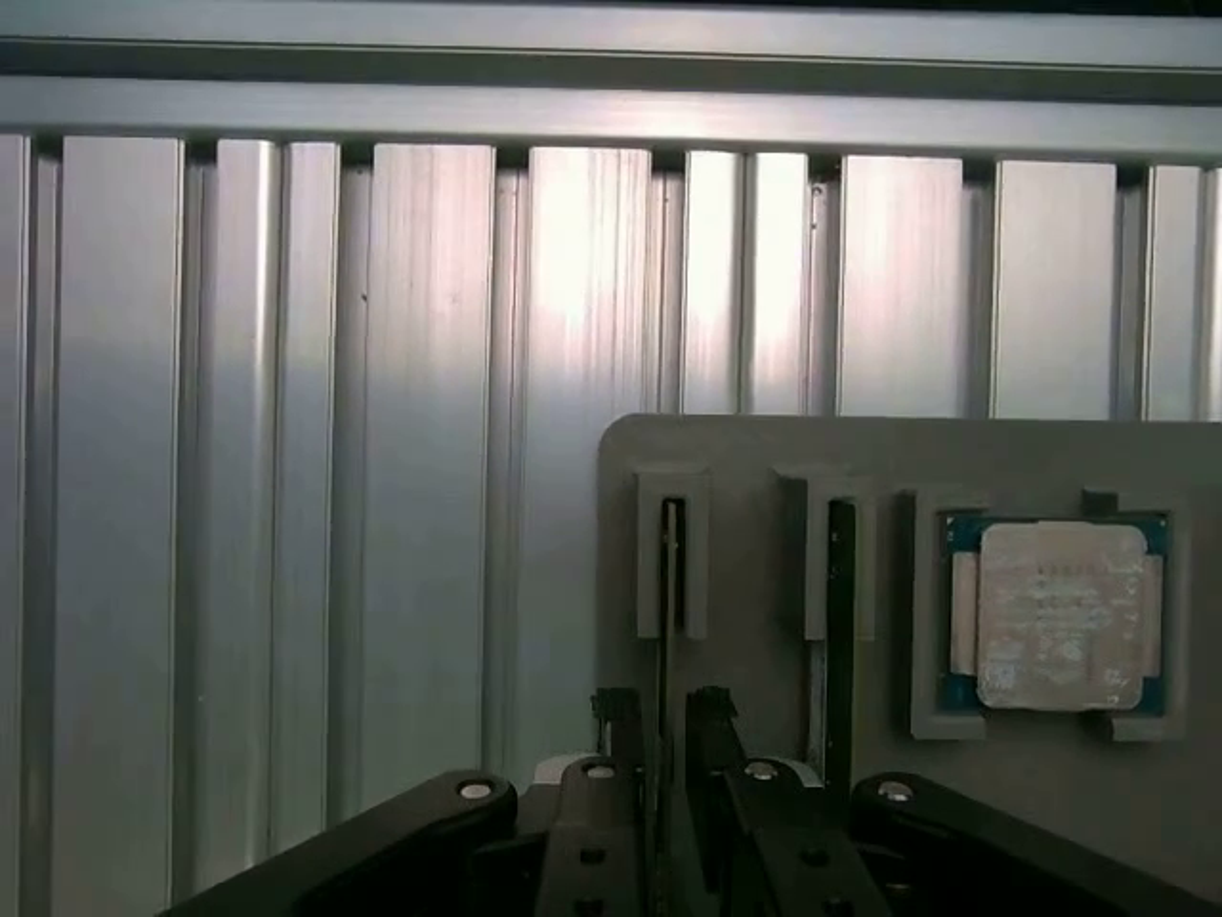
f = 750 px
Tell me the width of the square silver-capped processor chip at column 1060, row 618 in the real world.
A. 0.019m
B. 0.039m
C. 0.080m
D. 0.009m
B
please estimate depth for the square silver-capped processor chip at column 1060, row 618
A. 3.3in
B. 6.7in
B
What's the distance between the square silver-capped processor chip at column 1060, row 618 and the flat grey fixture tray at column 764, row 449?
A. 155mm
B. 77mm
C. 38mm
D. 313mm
B
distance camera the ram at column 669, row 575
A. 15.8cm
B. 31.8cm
A
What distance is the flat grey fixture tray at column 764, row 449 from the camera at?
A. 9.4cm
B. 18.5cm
B
